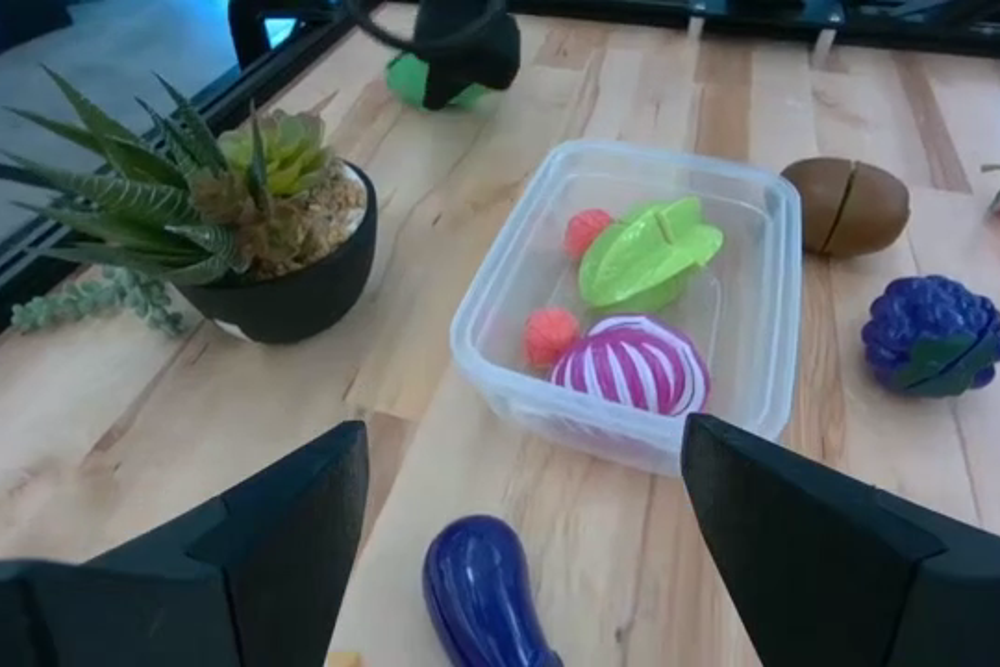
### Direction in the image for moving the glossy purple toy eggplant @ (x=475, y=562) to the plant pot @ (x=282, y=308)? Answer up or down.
up

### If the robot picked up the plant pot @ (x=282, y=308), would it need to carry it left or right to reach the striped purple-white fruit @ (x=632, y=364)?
right

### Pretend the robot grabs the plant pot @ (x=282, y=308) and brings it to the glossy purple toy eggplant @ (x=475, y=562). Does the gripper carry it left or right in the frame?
right

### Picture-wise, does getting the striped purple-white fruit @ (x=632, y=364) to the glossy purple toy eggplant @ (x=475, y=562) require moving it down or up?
down

